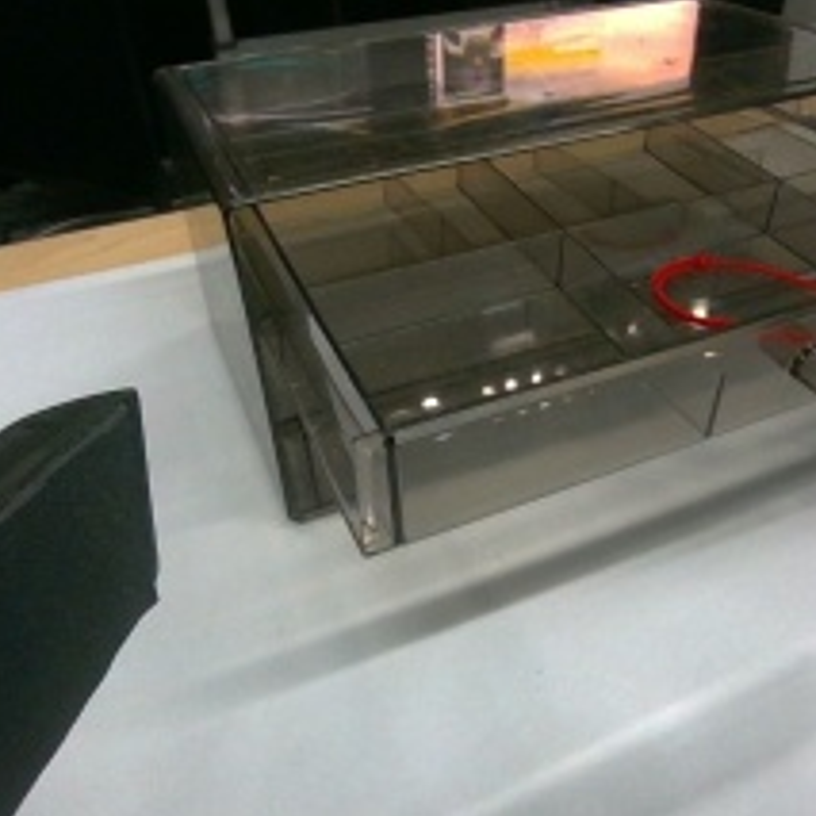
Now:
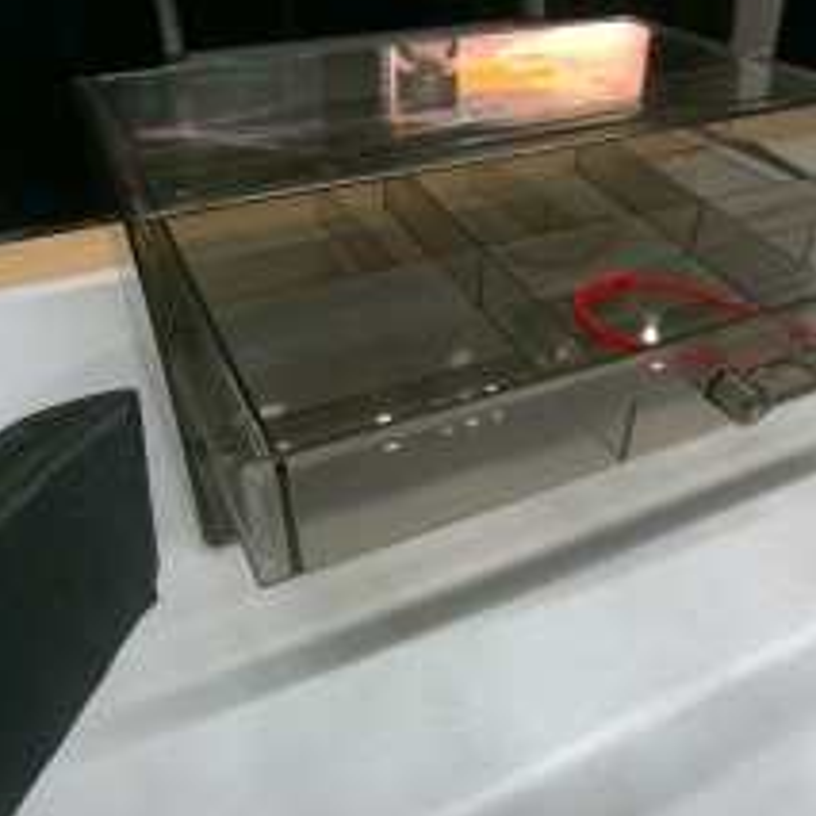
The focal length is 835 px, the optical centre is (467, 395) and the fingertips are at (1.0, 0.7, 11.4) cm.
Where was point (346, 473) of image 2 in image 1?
[446, 446]
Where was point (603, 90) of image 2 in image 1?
[671, 70]
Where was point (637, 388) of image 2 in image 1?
[724, 366]
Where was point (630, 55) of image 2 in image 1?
[696, 34]
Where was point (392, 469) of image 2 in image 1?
[488, 443]
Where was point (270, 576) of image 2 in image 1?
[375, 546]
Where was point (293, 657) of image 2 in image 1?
[377, 627]
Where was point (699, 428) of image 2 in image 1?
[784, 405]
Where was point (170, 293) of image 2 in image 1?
[258, 276]
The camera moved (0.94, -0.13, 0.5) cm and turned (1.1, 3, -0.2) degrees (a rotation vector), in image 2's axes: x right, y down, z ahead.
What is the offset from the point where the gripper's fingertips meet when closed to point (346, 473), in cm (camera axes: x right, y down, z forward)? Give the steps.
Same point in image 1: (446, 446)
Lens distortion: small
Corrected for the turn = (446, 446) rotated by (-1.1, -3, 0.2) degrees = (402, 462)
Disparity in x = 402 - 346 = 56 px
Pixels from centre = 402 - 467 = -65 px
Depth = (focal length · move right - pixels from centre · move ahead) / disparity = (835 · 0.94 - (-65) · 0.5) / 56 = (784.9 - (-32.5)) / 56 = 817.4 / 56 = 14.6 cm
Right of the camera = (x - centre x) · depth / focal length = (346 - 467) · 14.6 / 835 = -2.1 cm
Down from the camera = (y - centre y) · depth / focal length = (473 - 395) · 14.6 / 835 = 1.4 cm
Offset = (right, down, depth) - fingertips = (-2.1, 1.4, 14.6) - (1.0, 0.7, 11.4) = (-3.1, 0.7, 3.2) cm
Is that point where the fingertips would close? no
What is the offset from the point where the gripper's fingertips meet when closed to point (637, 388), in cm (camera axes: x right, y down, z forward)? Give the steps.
Same point in image 1: (724, 366)
Lens distortion: small
Corrected for the turn = (724, 366) rotated by (-1.1, -3, 0.2) degrees = (677, 383)
Disparity in x = 677 - 637 = 40 px
Pixels from centre = 677 - 467 = 210 px
Depth = (focal length · move right - pixels from centre · move ahead) / disparity = (835 · 0.94 - 210 · 0.5) / 40 = (784.9 - 105) / 40 = 679.9 / 40 = 17.0 cm
Right of the camera = (x - centre x) · depth / focal length = (637 - 467) · 17.0 / 835 = 3.5 cm
Down from the camera = (y - centre y) · depth / focal length = (388 - 395) · 17.0 / 835 = -0.1 cm
Offset = (right, down, depth) - fingertips = (3.5, -0.1, 17.0) - (1.0, 0.7, 11.4) = (2.5, -0.8, 5.6) cm
Is that point where the fingertips would close? no
